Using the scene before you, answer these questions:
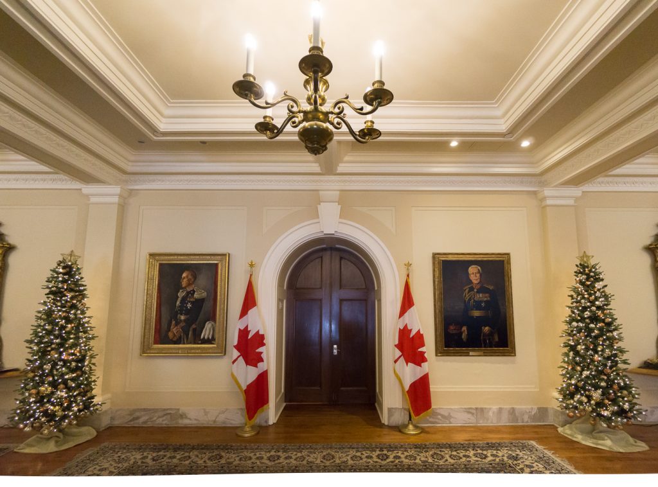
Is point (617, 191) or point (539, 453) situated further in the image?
point (617, 191)

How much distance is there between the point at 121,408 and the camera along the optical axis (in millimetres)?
5371

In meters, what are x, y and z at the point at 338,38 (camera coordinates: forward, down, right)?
(3.47, -1.93, 0.09)

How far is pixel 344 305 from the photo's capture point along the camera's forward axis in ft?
22.5

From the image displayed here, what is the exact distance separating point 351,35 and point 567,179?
3.86 metres

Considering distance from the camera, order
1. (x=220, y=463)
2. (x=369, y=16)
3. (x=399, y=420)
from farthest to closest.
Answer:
(x=399, y=420)
(x=220, y=463)
(x=369, y=16)

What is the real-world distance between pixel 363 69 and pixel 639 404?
5.77m

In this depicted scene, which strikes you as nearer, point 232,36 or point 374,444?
point 232,36

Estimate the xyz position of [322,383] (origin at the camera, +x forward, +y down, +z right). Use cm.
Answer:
(668, 254, -12)

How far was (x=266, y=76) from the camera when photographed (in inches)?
161

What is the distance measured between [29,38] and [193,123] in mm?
1944

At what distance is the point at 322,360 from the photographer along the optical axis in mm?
6727

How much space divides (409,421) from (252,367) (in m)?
2.32

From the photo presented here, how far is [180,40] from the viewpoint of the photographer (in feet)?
11.6

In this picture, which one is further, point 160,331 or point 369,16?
point 160,331

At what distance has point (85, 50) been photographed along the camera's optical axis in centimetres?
324

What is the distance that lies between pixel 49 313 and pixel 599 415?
7.00 metres

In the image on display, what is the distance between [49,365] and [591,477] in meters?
5.61

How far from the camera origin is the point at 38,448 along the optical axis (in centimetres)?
441

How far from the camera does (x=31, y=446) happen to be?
175 inches

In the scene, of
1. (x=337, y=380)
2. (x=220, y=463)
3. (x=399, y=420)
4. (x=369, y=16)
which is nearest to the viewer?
(x=369, y=16)

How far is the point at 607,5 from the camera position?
281 cm

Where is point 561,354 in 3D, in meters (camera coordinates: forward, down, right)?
(5.13, 1.54, 3.24)
